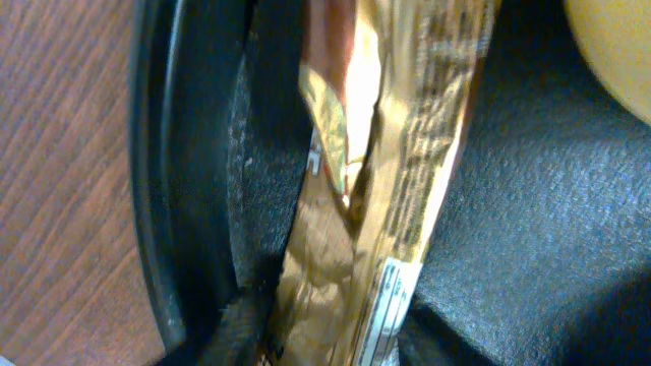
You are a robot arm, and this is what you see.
Relative to the camera, pixel (85, 53) sits at a depth of 0.09 metres.
Pixel (508, 220) and pixel (129, 224) sit about 0.12 metres from each other.
The estimated depth of pixel (390, 51) from the camera is 0.06 metres.
